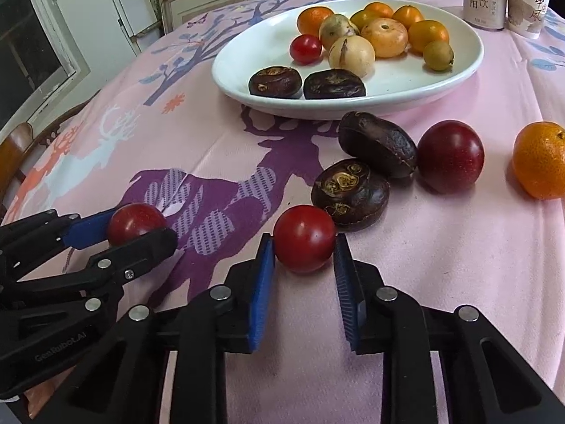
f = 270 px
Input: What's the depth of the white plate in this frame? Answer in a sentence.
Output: From the viewpoint of this photo, the white plate is 20.4 cm away.
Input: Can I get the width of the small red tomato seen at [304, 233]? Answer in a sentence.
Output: Side to side, the width of the small red tomato seen at [304, 233] is about 2.7 cm.
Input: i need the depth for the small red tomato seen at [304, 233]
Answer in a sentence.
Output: In camera coordinates, the small red tomato seen at [304, 233] has a depth of 11.2 cm.
